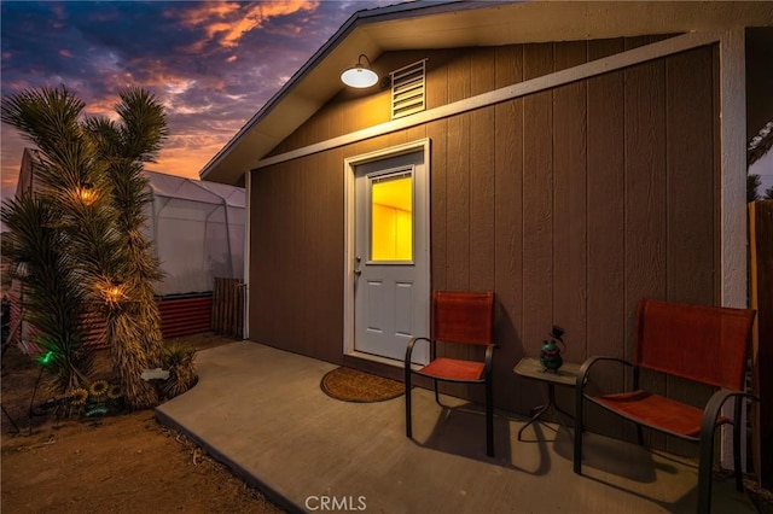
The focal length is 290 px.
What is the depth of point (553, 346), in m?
1.83
